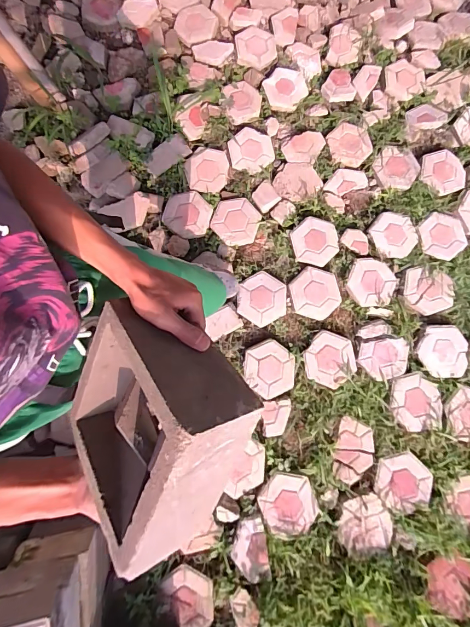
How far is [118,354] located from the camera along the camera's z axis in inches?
18.78

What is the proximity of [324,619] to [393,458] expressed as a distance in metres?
0.548

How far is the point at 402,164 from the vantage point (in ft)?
4.849

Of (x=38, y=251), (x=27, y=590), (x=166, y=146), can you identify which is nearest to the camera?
(x=38, y=251)

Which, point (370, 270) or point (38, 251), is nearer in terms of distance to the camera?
point (38, 251)

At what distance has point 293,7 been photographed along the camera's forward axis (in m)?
1.415

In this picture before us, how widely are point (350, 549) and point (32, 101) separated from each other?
2126 mm

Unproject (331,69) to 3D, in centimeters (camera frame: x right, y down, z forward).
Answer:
(46.8, -119.2, 144.8)

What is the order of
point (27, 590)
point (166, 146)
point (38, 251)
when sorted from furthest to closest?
point (166, 146) > point (27, 590) > point (38, 251)

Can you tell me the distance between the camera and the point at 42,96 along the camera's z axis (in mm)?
1318

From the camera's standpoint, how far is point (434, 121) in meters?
1.458

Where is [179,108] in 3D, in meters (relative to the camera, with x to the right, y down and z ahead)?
(-0.245, -0.909, 1.349)

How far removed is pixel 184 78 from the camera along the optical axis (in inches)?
52.78

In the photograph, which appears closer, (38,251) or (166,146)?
(38,251)

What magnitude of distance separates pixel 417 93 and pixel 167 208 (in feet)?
4.256

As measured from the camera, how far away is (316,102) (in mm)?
1448

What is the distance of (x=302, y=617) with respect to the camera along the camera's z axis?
1.491m

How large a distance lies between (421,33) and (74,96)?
1.719 metres

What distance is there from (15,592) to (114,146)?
4.564 ft

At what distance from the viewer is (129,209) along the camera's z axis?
4.577 ft

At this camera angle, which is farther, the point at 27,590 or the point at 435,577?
the point at 435,577

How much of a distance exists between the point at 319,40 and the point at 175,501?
1.884 meters

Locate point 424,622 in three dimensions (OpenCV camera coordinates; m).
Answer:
(0.616, 0.936, 1.460)
